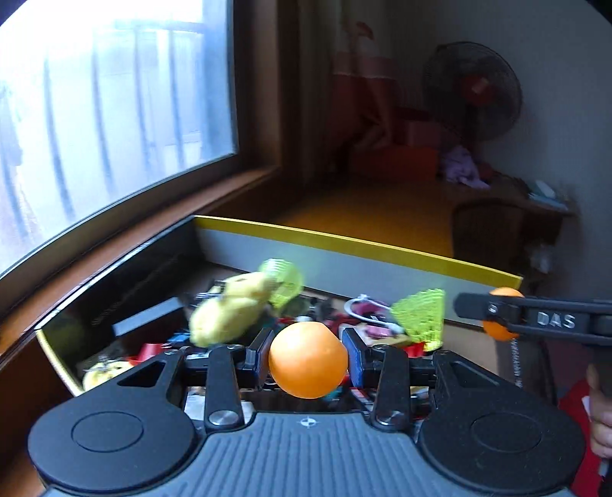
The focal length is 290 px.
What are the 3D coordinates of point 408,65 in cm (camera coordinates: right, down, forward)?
(42.3, -84.4, 95.8)

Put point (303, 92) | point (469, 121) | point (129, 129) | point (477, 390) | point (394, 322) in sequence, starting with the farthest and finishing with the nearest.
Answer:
point (469, 121), point (303, 92), point (129, 129), point (394, 322), point (477, 390)

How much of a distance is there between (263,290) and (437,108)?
117.2cm

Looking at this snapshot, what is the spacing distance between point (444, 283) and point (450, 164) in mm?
877

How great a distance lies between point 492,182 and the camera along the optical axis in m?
1.022

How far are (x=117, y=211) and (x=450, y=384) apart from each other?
21.01 inches

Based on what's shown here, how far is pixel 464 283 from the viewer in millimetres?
326

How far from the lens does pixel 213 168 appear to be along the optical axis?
2.076 feet

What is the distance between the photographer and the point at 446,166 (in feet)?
3.295

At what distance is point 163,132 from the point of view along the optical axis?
0.603 m

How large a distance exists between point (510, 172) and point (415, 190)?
67.8 cm

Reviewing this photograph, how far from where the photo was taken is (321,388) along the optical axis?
0.106 metres

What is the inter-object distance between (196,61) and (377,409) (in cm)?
80.2

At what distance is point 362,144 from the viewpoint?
92.3 cm

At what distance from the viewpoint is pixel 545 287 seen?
3.506ft

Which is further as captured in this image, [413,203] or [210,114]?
[413,203]

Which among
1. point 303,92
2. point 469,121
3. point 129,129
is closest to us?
point 129,129

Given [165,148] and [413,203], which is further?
[413,203]

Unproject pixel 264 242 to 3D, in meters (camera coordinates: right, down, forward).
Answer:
(-0.068, -0.029, 0.427)

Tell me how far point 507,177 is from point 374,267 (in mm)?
1186

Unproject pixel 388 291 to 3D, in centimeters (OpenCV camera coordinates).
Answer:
(10.7, 3.9, 37.7)

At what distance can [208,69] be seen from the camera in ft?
1.892

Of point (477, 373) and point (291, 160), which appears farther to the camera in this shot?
point (291, 160)
